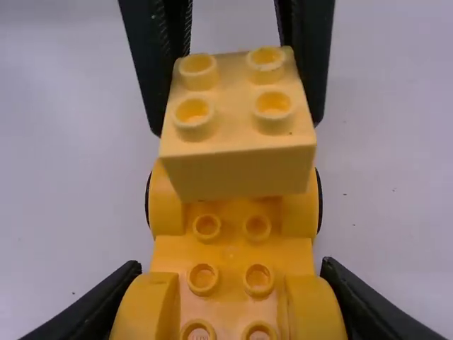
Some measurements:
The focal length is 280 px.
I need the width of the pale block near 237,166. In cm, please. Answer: around 3.2 cm
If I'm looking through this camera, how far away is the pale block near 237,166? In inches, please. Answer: around 2.4 in
